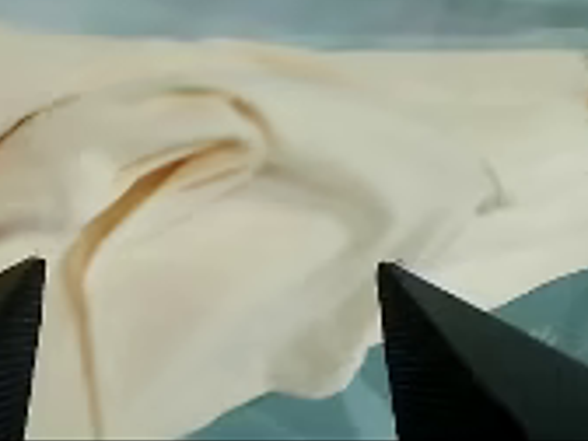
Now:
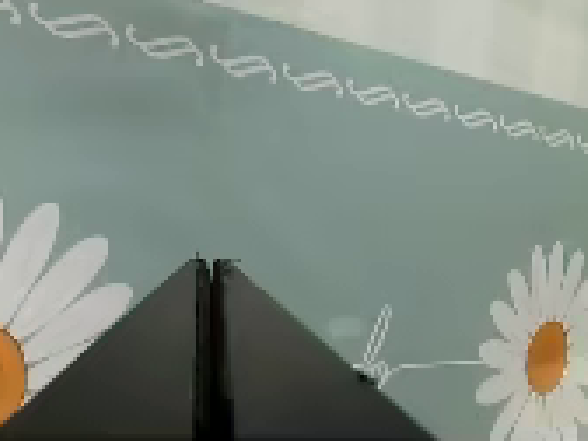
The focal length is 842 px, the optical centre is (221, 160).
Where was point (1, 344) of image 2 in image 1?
out of view
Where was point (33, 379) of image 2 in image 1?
out of view
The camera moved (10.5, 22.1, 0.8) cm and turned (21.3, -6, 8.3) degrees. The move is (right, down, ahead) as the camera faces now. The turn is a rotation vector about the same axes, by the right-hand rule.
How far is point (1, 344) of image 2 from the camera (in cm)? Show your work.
Match in image 1: out of view, so can't triangulate
Estimated depth: about 25.7 cm
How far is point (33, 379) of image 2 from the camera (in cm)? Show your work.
Match in image 1: out of view, so can't triangulate
Estimated depth: about 26.4 cm
